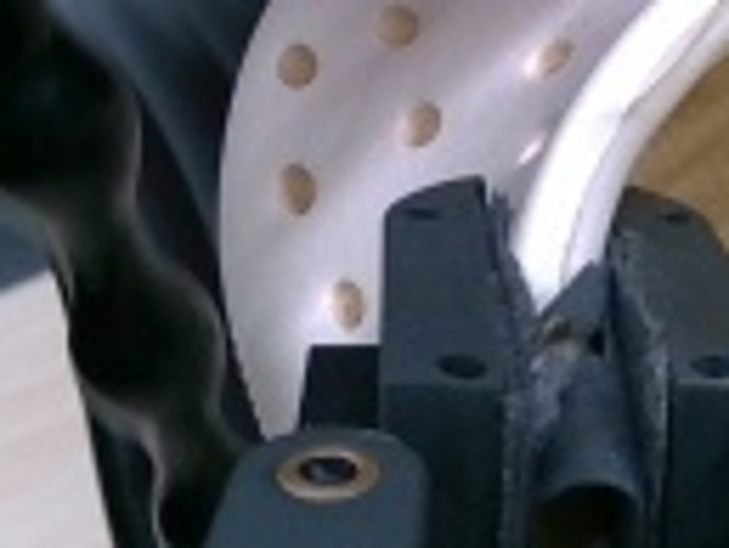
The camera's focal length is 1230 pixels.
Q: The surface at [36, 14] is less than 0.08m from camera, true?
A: No
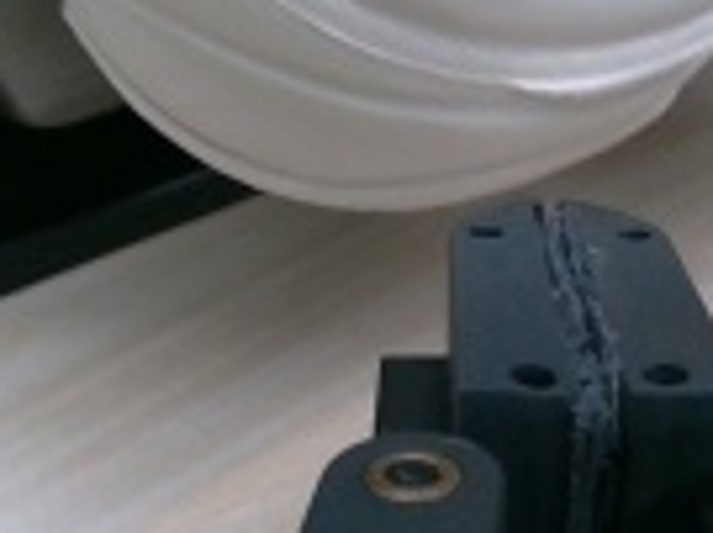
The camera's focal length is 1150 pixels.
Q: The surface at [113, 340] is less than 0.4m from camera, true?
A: Yes
